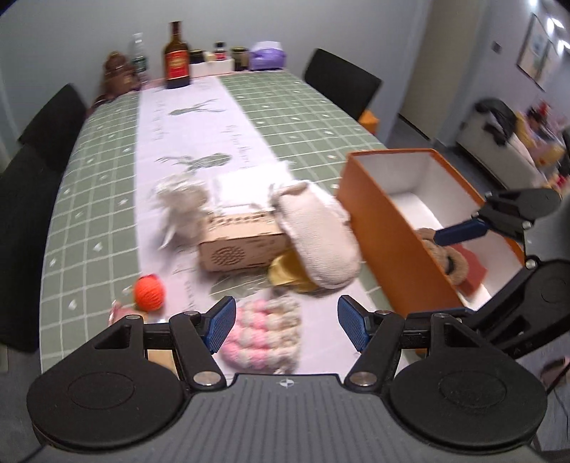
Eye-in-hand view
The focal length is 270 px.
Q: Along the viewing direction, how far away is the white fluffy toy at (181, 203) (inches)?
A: Approx. 12.6 inches
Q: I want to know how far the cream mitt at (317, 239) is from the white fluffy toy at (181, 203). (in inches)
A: Approx. 7.0 inches
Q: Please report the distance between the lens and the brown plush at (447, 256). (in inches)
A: Approx. 13.8 inches
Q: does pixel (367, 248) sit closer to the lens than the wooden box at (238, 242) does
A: No
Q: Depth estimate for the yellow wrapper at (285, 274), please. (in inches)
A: Approx. 13.2 inches
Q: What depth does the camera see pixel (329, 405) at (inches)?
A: Approx. 2.0 inches
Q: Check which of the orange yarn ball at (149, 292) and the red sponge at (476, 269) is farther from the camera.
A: The red sponge
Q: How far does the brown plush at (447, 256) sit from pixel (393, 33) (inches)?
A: Approx. 54.7 inches
